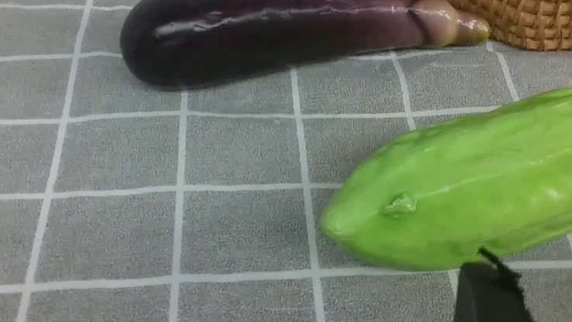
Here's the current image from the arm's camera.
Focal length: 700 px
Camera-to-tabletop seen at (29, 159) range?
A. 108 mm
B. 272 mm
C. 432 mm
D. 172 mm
B. 272 mm
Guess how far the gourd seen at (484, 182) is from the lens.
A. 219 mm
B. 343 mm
A. 219 mm
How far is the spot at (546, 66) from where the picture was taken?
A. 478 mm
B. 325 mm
B. 325 mm
